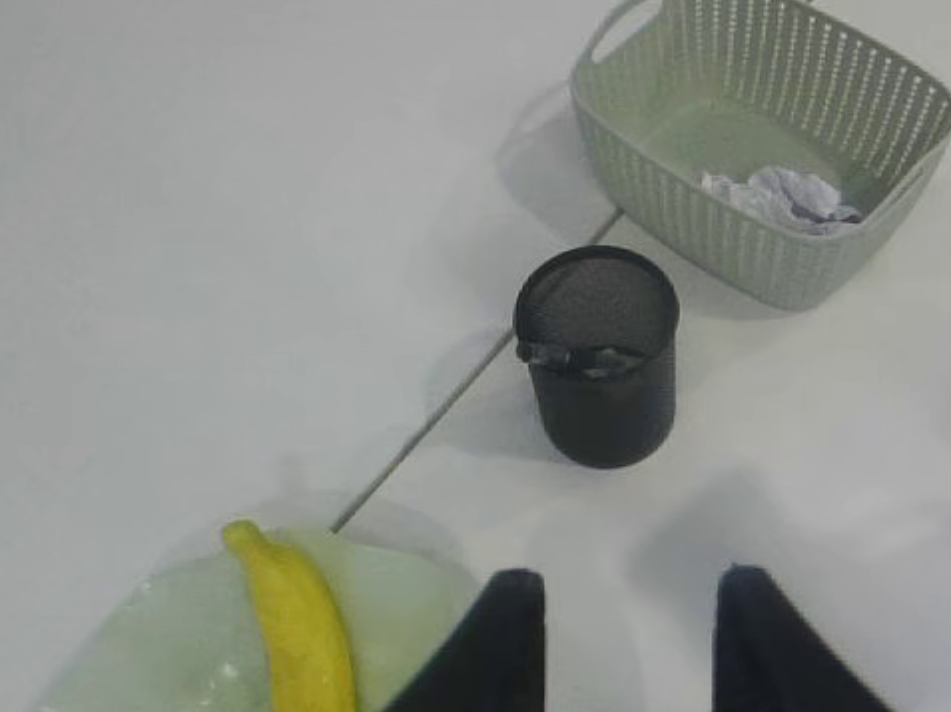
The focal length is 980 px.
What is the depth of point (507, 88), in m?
0.719
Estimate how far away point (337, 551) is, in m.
0.492
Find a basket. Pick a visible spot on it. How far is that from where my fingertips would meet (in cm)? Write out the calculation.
Where the fingertips would meet: at (629, 639), depth: about 12.0 cm
Basket: at (770, 134), depth: about 67.8 cm
Forward = object depth - fingertip depth = 67.8 - 12.0 = 55.8 cm
Right of the fingertips: about 10.7 cm
Down from the fingertips: about -20.1 cm
Straight-line distance = sqrt(forward^2 + right^2 + down^2) = sqrt(55.8^2 + 10.7^2 + (-20.1)^2) = 60.3 cm
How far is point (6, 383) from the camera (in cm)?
61.5
